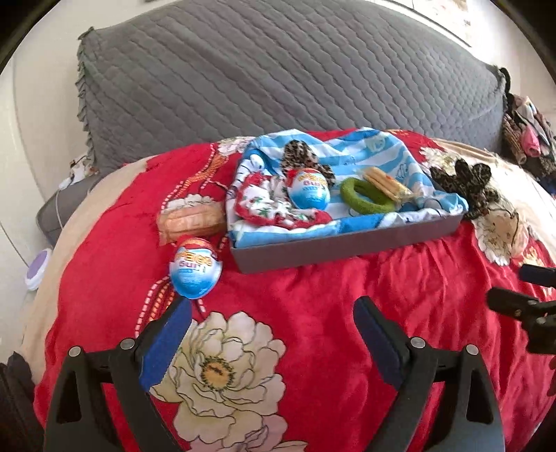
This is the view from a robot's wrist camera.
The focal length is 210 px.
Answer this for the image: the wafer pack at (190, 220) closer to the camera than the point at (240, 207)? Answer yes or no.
no
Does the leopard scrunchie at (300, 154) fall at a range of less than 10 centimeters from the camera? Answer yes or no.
no
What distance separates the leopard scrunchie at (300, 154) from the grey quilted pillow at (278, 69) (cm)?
43.7 centimeters
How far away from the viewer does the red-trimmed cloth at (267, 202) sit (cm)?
21.3 centimeters
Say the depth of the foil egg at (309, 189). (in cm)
23.6 centimeters
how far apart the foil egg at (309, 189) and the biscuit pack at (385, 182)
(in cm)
11.8 centimeters
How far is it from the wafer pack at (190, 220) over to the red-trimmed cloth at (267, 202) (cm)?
10.9 centimeters
